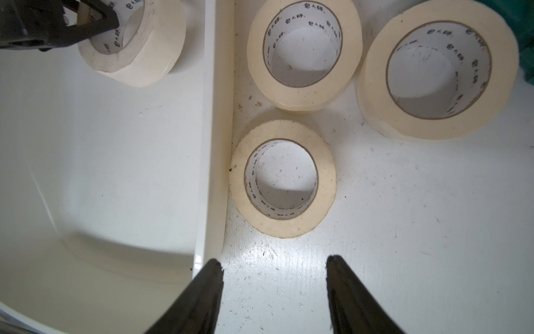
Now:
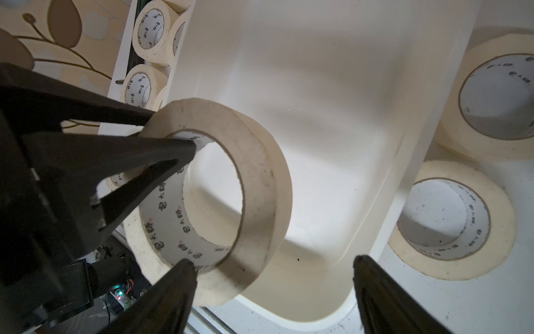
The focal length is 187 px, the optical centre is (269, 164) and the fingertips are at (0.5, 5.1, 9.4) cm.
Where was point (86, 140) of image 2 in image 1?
out of view
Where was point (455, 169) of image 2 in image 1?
[279, 126]
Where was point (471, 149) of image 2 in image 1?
[286, 103]
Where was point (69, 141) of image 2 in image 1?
out of view
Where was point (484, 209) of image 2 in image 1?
[313, 157]
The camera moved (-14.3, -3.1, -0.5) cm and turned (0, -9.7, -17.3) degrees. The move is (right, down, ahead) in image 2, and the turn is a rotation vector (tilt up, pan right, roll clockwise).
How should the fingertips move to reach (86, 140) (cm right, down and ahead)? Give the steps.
In image 1: out of view, so can't triangulate
Depth: about 8.3 cm
Right of the camera = (x - centre x) * depth / focal length = (86 - 269) * 8.3 / 187 = -8.1 cm
Down from the camera = (y - centre y) * depth / focal length = (140 - 164) * 8.3 / 187 = -1.1 cm
Offset = (right, down, depth) - fingertips = (-8.1, -1.1, 8.3) - (0.5, 5.1, 9.4) = (-8.6, -6.2, -1.1) cm
Would the fingertips close on that exact spot? no
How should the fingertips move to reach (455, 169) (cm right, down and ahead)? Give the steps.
In image 1: (279, 126)
Lens distortion: small
Corrected for the turn = (279, 126) rotated by (0, 9.7, 17.3) degrees = (322, 135)
Disparity in x = 322 - 455 = -133 px
Pixels from centre = 322 - 269 = 53 px
Depth = (focal length * move right - pixels from centre * move ahead) / disparity = (187 * (-14.3) - 53 * (-0.5)) / (-133) = (-2674.1 - (-26.5)) / (-133) = -2647.6 / (-133) = 19.9 cm
Right of the camera = (x - centre x) * depth / focal length = (455 - 269) * 19.9 / 187 = 19.8 cm
Down from the camera = (y - centre y) * depth / focal length = (169 - 164) * 19.9 / 187 = 0.5 cm
Offset = (right, down, depth) - fingertips = (19.8, 0.5, 19.9) - (0.5, 5.1, 9.4) = (19.3, -4.6, 10.5) cm
Would the fingertips close on that exact spot? no
